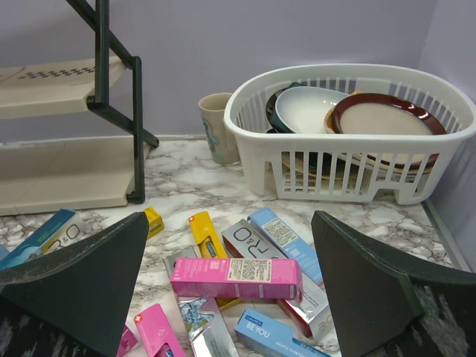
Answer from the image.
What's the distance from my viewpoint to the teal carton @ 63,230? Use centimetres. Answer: I'd estimate 50cm.
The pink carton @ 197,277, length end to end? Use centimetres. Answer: It measures roughly 16cm.
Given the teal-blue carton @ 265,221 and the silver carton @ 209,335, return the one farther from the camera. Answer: The teal-blue carton is further away.
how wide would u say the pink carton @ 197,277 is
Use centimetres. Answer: 5cm
